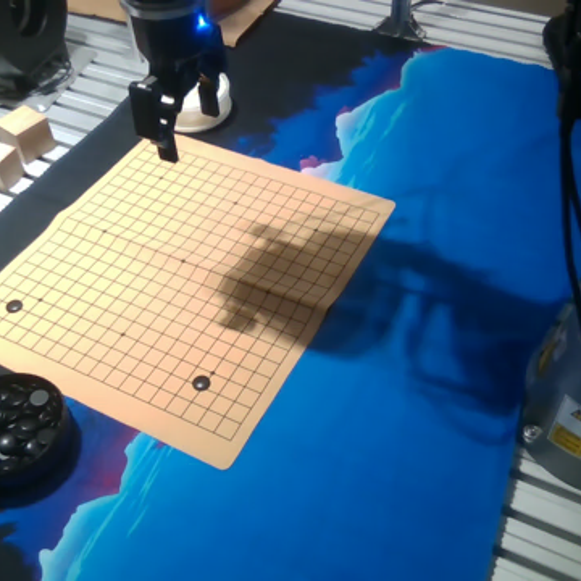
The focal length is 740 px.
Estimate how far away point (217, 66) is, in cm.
83.0
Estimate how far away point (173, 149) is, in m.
0.791
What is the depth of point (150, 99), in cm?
72.3
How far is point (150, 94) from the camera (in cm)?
72.0
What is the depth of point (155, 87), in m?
0.724
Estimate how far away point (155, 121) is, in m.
0.742
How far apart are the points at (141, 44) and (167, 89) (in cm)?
4.9
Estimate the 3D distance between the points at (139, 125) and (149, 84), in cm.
4.7
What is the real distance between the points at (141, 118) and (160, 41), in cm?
8.2
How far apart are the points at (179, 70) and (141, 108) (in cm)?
5.9
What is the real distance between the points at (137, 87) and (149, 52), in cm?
3.7
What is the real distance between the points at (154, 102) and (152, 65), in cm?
3.9
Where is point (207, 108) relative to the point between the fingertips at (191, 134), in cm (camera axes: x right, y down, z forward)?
1.6, -3.4, 2.1
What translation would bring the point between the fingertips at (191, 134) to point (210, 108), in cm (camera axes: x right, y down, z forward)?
2.0, -3.4, 1.8
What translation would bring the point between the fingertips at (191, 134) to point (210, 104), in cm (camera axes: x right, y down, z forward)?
2.0, -3.8, 1.3
